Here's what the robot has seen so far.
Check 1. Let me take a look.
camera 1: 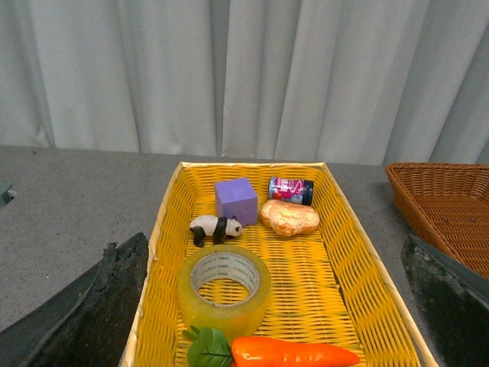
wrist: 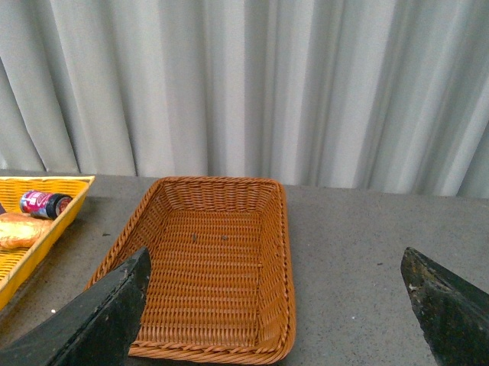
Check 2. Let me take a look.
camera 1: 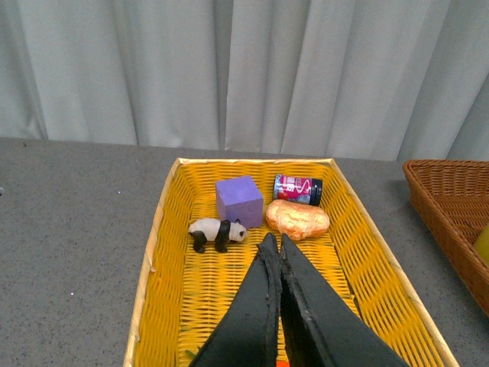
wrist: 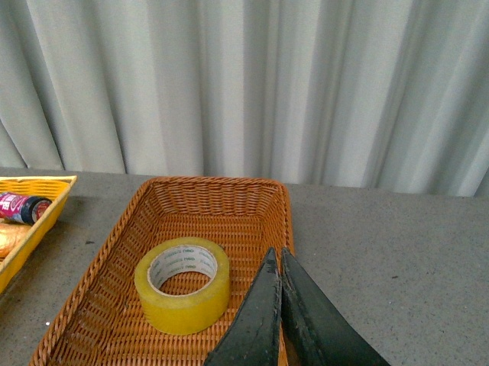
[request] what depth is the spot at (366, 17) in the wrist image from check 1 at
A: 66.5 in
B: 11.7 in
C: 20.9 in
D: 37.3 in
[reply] C
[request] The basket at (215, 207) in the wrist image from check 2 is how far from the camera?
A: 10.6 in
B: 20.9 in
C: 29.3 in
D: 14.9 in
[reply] B
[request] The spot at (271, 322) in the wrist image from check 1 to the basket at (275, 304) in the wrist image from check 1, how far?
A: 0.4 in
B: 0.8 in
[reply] B
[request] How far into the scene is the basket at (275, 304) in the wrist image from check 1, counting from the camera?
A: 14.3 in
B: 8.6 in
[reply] A
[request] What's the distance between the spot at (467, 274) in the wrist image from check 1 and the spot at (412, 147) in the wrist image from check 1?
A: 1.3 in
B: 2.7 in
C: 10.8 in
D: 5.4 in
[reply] C
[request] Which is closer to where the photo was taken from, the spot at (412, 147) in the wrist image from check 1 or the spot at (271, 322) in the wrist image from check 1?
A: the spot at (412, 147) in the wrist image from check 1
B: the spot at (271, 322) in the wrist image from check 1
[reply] B
